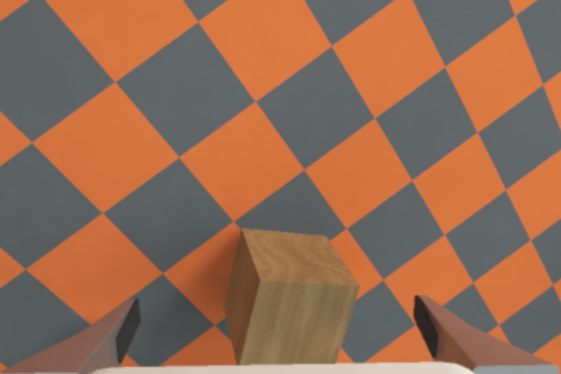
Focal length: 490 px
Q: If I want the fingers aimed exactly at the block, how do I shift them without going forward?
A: 0.3 cm right and 1.0 cm up
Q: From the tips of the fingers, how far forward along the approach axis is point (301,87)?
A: 2.0 cm
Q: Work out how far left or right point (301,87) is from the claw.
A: 0.9 cm right
